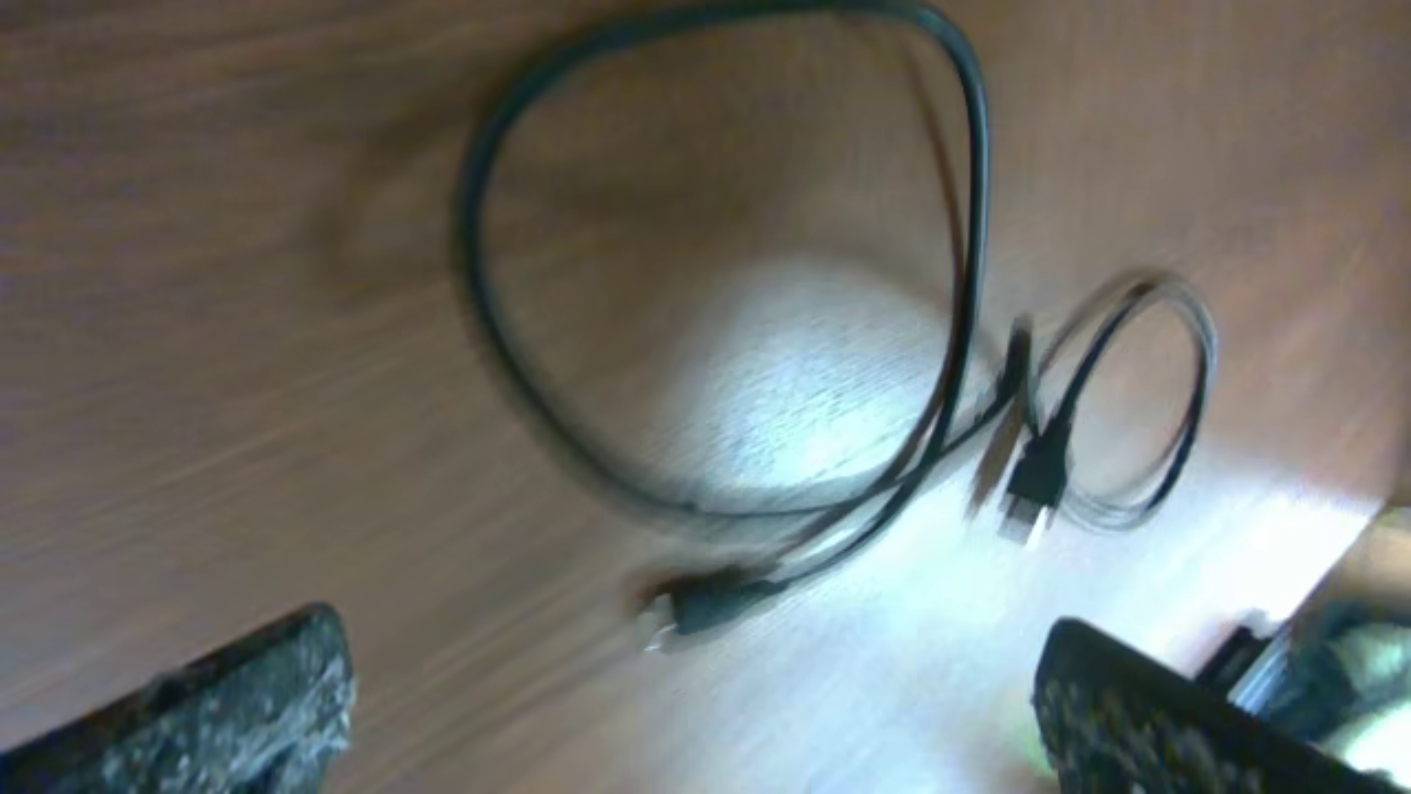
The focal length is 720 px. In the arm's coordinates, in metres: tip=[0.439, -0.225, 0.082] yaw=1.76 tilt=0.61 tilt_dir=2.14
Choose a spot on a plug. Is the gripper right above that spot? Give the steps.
Plug: pixel (697, 603)
Going straight down, the gripper lands at: (490, 458)
Gap right in the picture ≈ 0.059 m
Gap up in the picture ≈ -0.056 m
Picture right, in the arm's axes = (cos(yaw), sin(yaw)) = (cos(1.76), sin(1.76)) = (-0.188, 0.982)
Picture up, in the arm's axes = (-sin(yaw), cos(yaw)) = (-0.982, -0.188)
Move = gap right × picture right + gap up × picture up = 0.059 × (-0.188, 0.982) + (-0.056) × (-0.982, -0.188) = (0.044, 0.068) m
New position = tip + move = (0.439, -0.225) + (0.044, 0.068) = (0.483, -0.157) m
Length of the move = √(0.044² + 0.068²) = 0.081 m
Lined up (within 0.02 m)? 0.081 ≥ 0.02, so no
